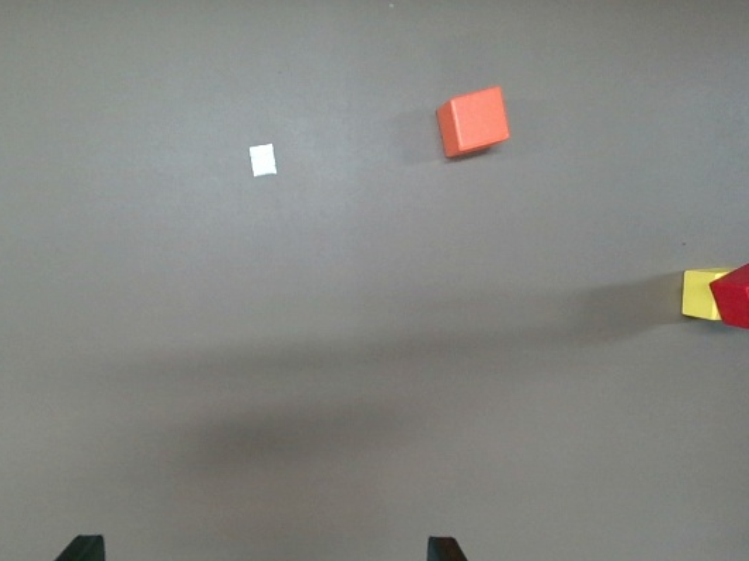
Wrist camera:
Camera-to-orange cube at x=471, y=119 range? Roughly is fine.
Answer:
Roughly 51cm from the viewpoint.
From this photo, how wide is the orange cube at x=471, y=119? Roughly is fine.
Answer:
It's about 6cm across.
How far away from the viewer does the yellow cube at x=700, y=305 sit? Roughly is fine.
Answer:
The camera is 58cm from the yellow cube at x=700, y=305.
